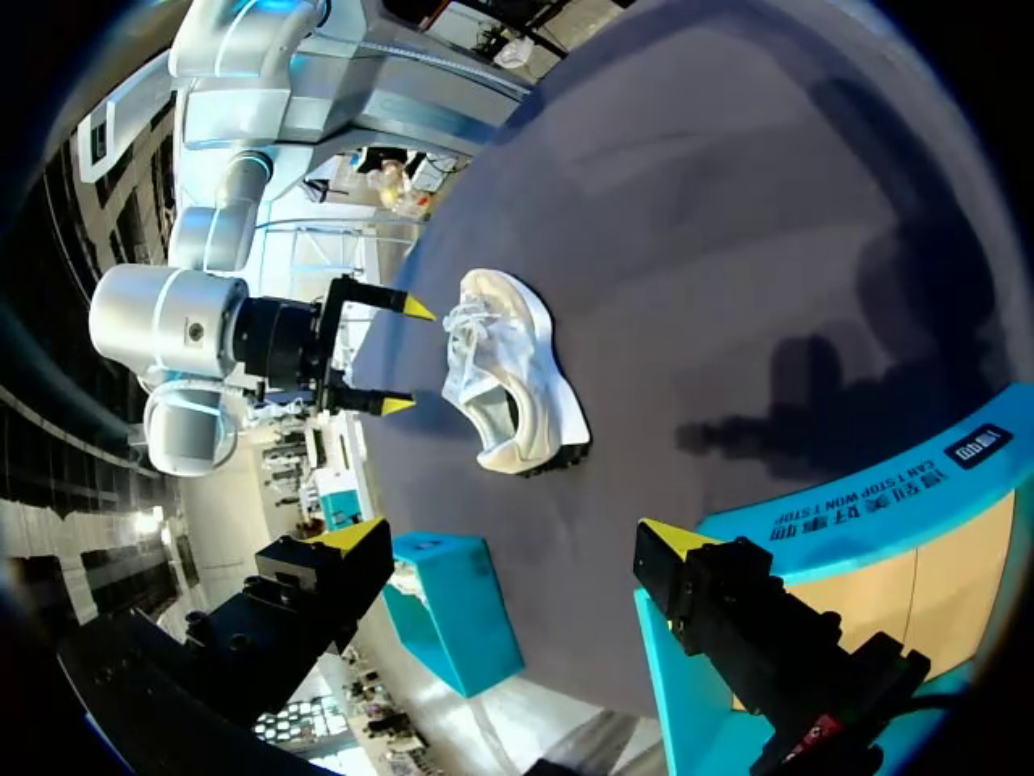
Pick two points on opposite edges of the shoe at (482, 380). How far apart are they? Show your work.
Physical size ≈ 13.6 cm
Edge pixels: (444, 393), (552, 357)
Apparent size = √((552 − 444)² + (393 − 357)²) = 114 px
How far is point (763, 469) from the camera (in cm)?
23.5
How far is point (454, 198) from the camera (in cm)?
57.7
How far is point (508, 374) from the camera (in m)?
0.358
